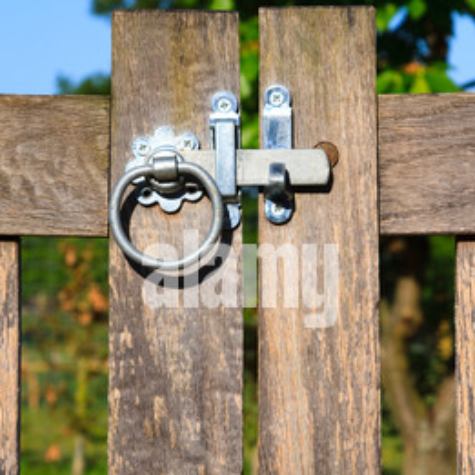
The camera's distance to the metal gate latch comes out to 34.5 inches.
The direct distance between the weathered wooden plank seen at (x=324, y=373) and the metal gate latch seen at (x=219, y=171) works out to 5.6 inches.
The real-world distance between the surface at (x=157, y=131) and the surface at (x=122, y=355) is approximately 5.7 inches.
